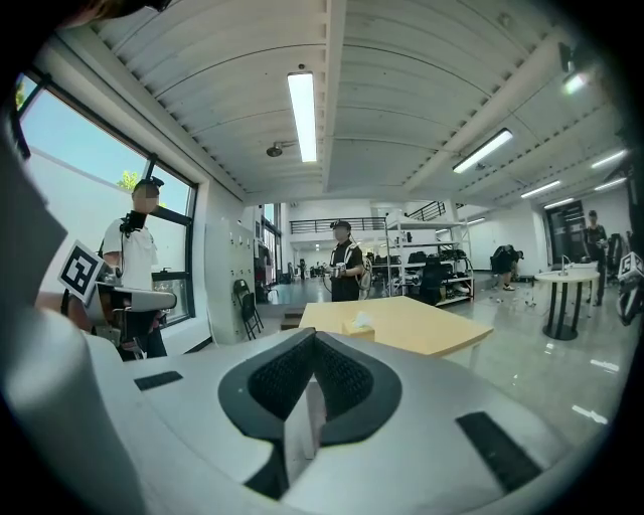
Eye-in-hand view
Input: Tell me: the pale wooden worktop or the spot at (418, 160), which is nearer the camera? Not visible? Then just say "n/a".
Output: the pale wooden worktop
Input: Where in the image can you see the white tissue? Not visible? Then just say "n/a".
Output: (361, 316)
